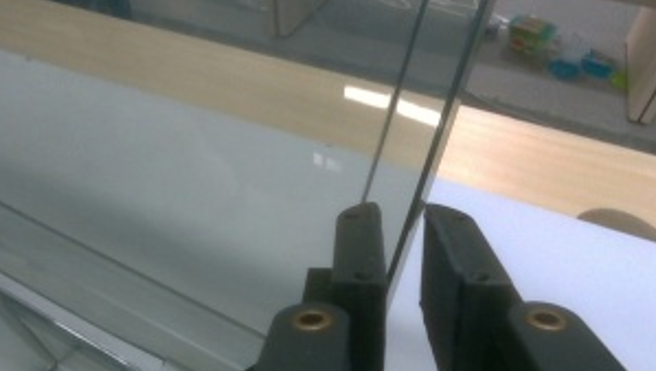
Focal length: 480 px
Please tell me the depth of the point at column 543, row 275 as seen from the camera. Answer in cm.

18.9

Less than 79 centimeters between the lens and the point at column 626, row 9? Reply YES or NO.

NO

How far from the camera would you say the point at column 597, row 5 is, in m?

1.933

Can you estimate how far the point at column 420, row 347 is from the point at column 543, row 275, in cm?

6.4

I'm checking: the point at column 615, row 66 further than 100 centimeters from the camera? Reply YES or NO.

YES

